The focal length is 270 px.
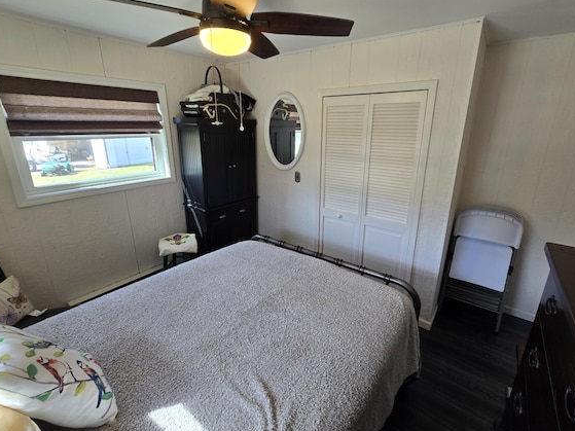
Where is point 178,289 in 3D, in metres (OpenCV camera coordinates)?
(-0.66, 0.45, 1.70)

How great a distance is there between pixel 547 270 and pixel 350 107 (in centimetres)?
221

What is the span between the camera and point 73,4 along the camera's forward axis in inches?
70.4

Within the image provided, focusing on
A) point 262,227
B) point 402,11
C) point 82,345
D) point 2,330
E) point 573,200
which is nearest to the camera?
point 2,330

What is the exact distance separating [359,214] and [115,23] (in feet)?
8.23

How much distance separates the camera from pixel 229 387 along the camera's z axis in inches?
42.6

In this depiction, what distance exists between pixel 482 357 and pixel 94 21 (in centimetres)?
387

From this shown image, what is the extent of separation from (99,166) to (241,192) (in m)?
1.39

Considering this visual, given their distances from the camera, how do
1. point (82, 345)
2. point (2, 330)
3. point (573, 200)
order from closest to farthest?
point (2, 330)
point (82, 345)
point (573, 200)

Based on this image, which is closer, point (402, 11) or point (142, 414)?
point (142, 414)

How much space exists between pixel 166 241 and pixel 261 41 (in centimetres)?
213

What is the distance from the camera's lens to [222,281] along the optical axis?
69.9 inches

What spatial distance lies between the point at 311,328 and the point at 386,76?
201 cm

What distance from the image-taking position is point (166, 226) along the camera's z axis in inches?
125

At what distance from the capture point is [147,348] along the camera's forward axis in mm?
1282

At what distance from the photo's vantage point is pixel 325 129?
262 cm

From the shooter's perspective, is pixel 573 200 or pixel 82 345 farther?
pixel 573 200

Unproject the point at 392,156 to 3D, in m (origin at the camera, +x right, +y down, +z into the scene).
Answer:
(0.91, -0.50, 2.28)

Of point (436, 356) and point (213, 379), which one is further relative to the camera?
point (436, 356)

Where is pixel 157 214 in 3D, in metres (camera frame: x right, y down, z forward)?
(-1.42, -0.01, 3.09)

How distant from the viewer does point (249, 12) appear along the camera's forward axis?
4.15 feet

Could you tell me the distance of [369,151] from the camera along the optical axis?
2.39 meters

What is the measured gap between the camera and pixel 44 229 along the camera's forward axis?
93.6 inches
